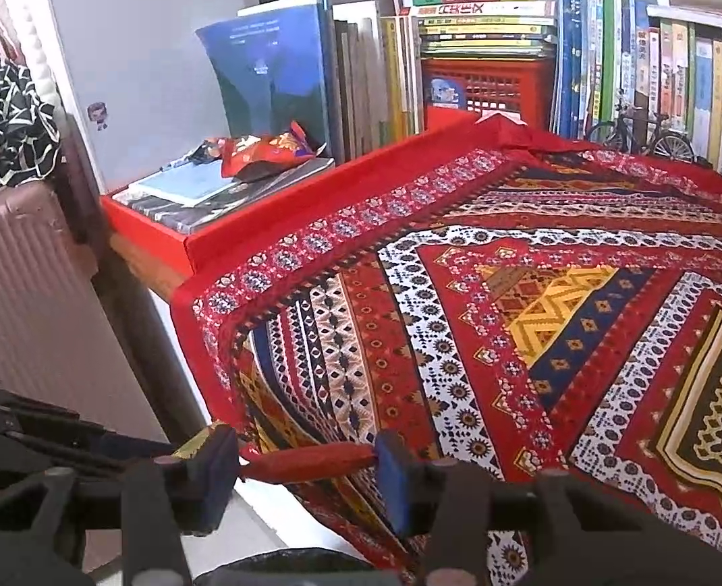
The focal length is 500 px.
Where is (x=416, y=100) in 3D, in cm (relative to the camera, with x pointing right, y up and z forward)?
(9.6, 31.7, 78.2)

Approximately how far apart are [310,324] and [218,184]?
0.915 feet

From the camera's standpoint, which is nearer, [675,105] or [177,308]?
[177,308]

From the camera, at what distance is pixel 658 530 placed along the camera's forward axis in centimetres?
6.2

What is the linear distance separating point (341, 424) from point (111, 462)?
0.168m

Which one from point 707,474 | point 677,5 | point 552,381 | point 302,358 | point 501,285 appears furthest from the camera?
point 677,5

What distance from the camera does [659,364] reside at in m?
0.314

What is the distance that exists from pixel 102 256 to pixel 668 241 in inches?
29.41

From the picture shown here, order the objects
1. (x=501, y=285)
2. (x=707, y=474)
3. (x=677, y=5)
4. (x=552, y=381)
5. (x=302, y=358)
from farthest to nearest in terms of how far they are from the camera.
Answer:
(x=677, y=5) → (x=501, y=285) → (x=302, y=358) → (x=552, y=381) → (x=707, y=474)

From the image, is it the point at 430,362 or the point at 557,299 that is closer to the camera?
the point at 430,362

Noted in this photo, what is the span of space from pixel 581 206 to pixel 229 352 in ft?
1.346

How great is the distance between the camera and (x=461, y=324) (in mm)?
382

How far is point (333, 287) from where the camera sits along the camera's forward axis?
441mm

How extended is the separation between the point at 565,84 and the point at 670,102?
162 mm

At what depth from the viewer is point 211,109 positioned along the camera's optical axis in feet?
2.327

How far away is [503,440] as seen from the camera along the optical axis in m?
0.287

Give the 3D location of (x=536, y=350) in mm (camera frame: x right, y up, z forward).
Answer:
(127, -40, 347)

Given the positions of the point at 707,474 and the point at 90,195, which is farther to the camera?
the point at 90,195

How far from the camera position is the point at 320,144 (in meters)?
0.633

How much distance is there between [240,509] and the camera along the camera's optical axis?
3.188 ft

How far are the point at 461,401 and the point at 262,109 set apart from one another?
52.0 cm

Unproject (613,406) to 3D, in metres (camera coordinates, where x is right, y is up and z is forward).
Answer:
(0.166, -0.071, 0.292)

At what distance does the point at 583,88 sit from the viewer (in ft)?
2.112
